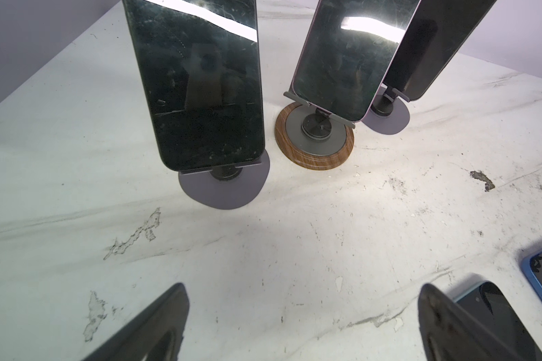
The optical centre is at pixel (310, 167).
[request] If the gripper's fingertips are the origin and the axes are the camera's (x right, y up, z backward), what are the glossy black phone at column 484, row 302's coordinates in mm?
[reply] (158, -60, -107)
